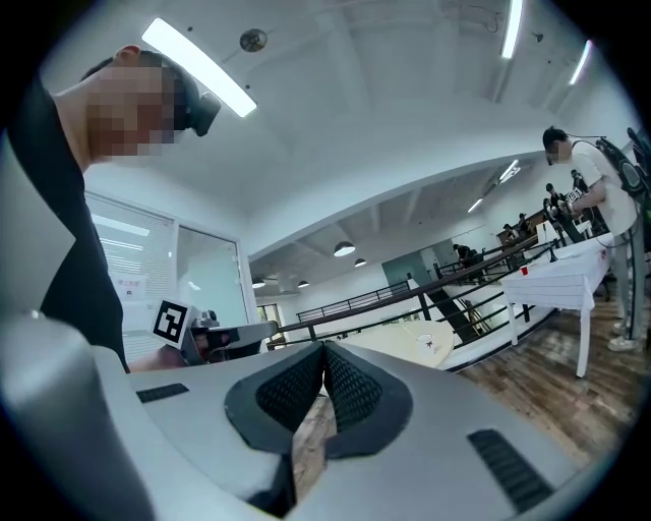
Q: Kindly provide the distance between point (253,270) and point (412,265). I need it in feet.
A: 22.0
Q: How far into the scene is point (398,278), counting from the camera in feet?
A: 21.8
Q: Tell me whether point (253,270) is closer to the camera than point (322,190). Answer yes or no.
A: no
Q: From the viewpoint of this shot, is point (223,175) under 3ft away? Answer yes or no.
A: no
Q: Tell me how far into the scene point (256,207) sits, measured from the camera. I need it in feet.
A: 7.4
